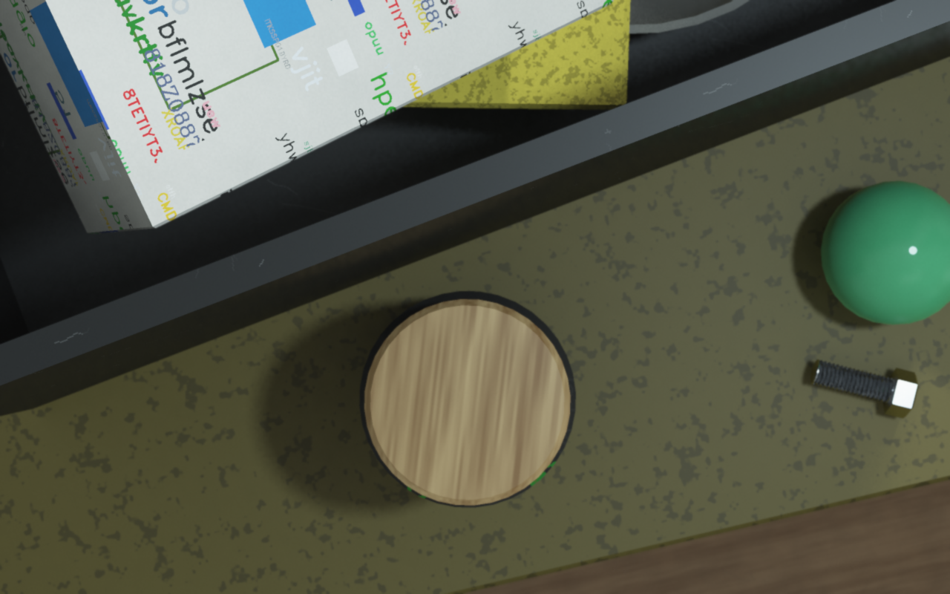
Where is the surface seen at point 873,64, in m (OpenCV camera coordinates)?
(0.117, -0.068, 0.498)

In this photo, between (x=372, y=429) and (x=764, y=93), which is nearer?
(x=764, y=93)

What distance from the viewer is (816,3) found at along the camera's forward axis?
0.645 metres

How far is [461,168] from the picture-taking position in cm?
42.8

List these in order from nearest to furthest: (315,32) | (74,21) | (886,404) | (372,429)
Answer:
(74,21)
(315,32)
(372,429)
(886,404)

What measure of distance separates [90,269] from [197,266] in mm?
41

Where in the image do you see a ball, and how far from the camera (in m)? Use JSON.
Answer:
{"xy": [890, 252], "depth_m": 0.596}

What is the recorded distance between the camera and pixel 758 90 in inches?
16.84

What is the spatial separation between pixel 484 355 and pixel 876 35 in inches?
6.67

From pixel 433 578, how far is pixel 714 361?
13.5cm

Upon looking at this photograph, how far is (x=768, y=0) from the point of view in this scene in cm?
64.5

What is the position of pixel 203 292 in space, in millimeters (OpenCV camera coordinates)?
(-68, -1, 427)

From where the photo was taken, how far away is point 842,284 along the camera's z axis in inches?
24.06

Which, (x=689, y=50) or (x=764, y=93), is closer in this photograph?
(x=764, y=93)

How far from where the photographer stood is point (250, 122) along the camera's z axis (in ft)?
1.481

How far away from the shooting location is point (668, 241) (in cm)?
64.8

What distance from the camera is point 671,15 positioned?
607 mm

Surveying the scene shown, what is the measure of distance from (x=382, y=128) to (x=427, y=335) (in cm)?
13.4
